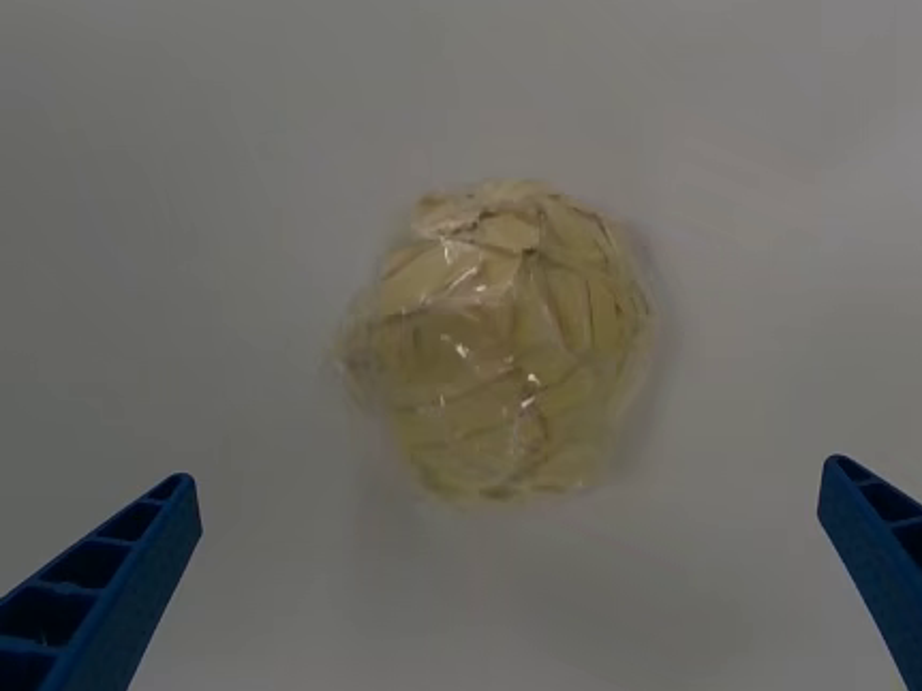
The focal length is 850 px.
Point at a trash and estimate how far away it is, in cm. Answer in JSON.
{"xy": [505, 373], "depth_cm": 14.9}
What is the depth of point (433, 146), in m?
0.214
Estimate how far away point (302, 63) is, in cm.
21.9
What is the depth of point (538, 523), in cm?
20.2
